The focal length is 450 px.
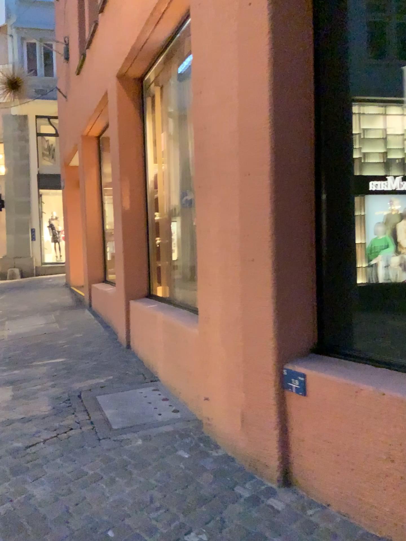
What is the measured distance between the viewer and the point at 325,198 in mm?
2393

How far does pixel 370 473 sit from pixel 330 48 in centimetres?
205

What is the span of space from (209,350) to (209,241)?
72cm

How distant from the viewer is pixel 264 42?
88.7 inches

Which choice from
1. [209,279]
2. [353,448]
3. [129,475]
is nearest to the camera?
[353,448]

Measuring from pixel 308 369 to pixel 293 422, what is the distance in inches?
12.0

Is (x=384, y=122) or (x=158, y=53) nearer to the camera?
(x=384, y=122)

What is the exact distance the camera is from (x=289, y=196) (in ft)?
7.68

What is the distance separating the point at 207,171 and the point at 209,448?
174 cm

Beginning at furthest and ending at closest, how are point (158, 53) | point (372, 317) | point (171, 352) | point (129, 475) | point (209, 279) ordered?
point (158, 53) > point (171, 352) > point (209, 279) > point (129, 475) > point (372, 317)

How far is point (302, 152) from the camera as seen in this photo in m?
2.38

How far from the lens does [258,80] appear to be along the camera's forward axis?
7.52ft

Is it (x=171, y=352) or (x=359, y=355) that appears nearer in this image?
(x=359, y=355)

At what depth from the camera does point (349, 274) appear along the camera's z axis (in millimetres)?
2324

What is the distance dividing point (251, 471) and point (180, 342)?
131 cm

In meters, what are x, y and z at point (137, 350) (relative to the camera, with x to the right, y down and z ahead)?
(-0.70, 0.94, 4.88)

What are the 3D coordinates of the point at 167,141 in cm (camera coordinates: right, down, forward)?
(-39, -135, 493)

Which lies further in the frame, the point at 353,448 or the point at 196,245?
the point at 196,245

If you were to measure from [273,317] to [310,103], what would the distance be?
1159mm

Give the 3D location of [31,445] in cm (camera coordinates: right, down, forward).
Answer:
(-112, 119, 295)

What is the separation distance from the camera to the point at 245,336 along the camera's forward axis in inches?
96.1

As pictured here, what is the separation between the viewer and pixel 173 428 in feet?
10.2

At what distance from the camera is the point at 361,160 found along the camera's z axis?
2.21 m
